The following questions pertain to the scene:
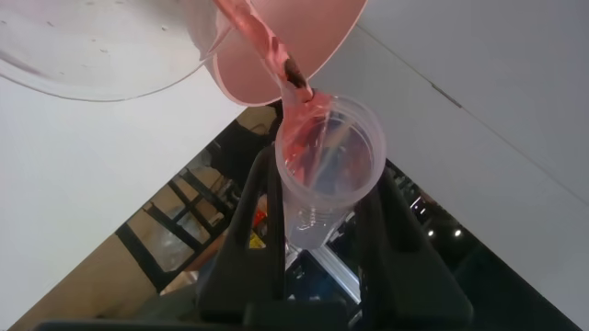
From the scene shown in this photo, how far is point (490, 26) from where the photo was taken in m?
0.255

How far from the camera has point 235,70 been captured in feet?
0.747

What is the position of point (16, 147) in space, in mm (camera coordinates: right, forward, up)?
(-181, 194, 14)

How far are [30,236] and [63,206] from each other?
0.039 metres

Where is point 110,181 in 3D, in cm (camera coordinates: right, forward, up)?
(-17.8, 29.1, -1.3)

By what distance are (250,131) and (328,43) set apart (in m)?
1.125

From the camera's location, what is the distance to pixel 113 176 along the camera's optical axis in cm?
28.6

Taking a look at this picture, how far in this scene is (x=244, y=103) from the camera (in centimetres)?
21.1

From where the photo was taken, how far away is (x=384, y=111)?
0.502m

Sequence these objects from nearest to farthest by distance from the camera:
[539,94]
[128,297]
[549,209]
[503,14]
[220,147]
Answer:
[503,14], [539,94], [549,209], [220,147], [128,297]

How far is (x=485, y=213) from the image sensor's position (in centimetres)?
48.4

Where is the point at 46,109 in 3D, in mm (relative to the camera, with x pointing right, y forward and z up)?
(-158, 190, 38)

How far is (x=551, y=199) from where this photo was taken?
355mm

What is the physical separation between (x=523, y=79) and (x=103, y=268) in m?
1.680

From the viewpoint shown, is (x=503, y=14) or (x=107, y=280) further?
(x=107, y=280)

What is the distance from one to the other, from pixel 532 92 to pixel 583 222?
192 millimetres

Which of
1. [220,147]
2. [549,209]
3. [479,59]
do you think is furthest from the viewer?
[220,147]

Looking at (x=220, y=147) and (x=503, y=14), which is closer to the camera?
(x=503, y=14)

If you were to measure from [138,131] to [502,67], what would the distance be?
0.341 m

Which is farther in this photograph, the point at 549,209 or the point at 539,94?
the point at 549,209

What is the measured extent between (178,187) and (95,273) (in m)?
0.592

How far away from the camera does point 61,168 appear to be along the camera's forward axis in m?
0.233

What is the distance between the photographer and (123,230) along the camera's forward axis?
2.664ft
